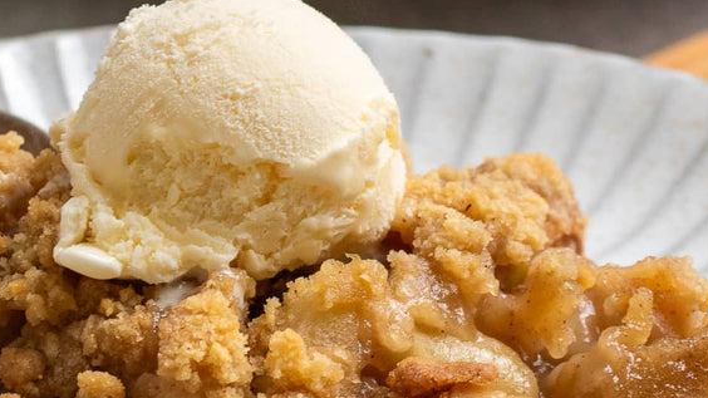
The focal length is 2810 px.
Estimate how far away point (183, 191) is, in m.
0.438
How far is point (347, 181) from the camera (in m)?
0.437
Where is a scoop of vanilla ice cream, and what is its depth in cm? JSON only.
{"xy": [226, 142], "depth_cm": 43.4}
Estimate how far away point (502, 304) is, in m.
0.436
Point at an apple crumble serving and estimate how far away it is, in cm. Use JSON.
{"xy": [266, 328], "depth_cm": 42.7}
